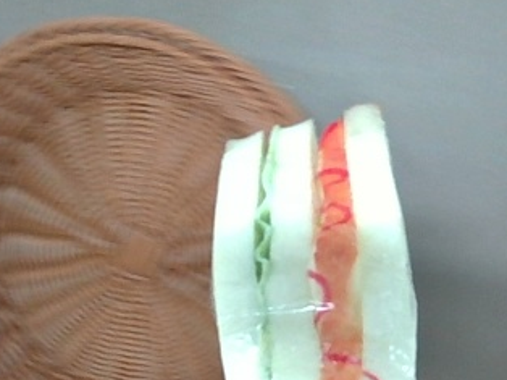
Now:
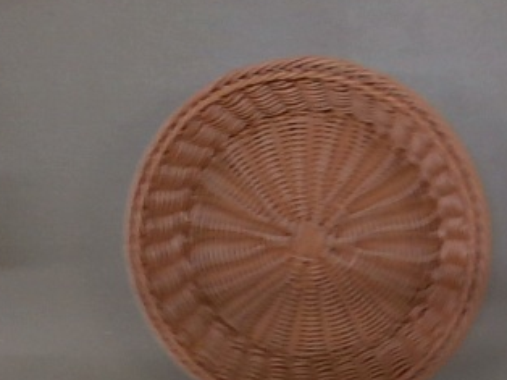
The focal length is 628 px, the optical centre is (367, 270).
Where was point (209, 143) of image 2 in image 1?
[30, 110]
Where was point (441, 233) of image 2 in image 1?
hidden
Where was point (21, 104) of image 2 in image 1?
out of view
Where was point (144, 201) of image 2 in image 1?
out of view
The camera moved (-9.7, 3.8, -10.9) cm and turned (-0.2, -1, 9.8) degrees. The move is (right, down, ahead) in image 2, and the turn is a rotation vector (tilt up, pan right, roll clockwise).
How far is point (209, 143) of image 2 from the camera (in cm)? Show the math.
In image 1: (30, 110)
Lens distortion: small
Without the rotation = (30, 110) rotated by (0.2, 1, -9.8) degrees = (21, 167)
Shift in x = 21 - 209 = -188 px
Pixels from centre = 21 - 367 = -346 px
Depth = (focal length * move right - pixels from centre * move ahead) / shift = (628 * (-9.7) - (-346) * (-10.9)) / (-188) = (-6091.6 - 3771.4) / (-188) = -9863 / (-188) = 52.5 cm
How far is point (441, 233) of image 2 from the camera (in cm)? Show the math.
In image 1: hidden, so can't triangulate
Depth by eye ≈ 53.6 cm
